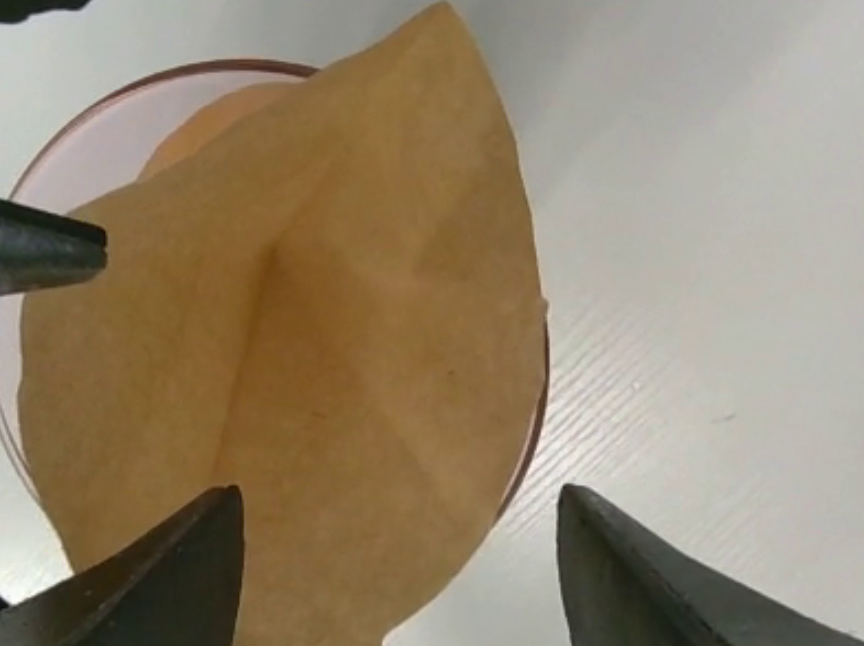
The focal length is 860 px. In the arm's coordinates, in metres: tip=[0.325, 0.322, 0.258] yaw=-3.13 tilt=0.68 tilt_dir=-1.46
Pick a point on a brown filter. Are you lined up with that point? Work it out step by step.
Brown filter: at (308, 328)
Where the gripper would land, going straight down: (407, 495)
Gap right in the image ≈ -0.018 m
Gap up in the image ≈ 0.030 m
Image right, in the arm's axes = (cos(yaw), sin(yaw)) = (cos(-3.13), sin(-3.13)) = (-1.000, -0.012)
Image up, in the arm's axes = (-sin(yaw), cos(yaw)) = (0.012, -1.000)
Move = gap right × image right + gap up × image up = -0.018 × (-1.000, -0.012) + 0.030 × (0.012, -1.000) = (0.018, -0.030) m
New position = tip + move = (0.325, 0.322) + (0.018, -0.030) = (0.343, 0.292) m
Length of the move = √(0.018² + (-0.030)²) = 0.035 m
Lined up (within 0.02 m)? 0.035 ≥ 0.02, so no
